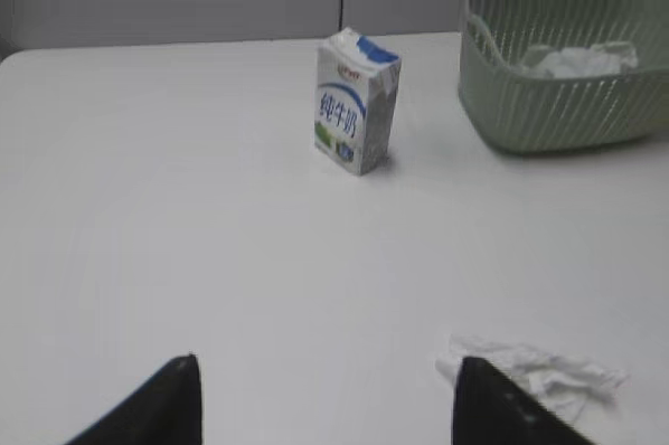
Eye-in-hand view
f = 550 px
Q: Is the green basket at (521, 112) beyond where the jaws end up after a 760 millimeters advance along their pointing direction? Reply YES or NO.
A: NO
Q: Homework: given the wrist camera view, must the robot's hand move up or down to point directly at the blue-topped white carton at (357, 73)?
A: up
Q: Forward distance along the tool axis, fingertips to the blue-topped white carton? A rough figure will do.
A: 356 millimeters
Q: What planar nudge makes the fingers point straight at the green basket? A rough figure will do.
A: right: 172 millimeters / up: 19 millimeters
Q: Align with the blue-topped white carton: left or right?
A: right
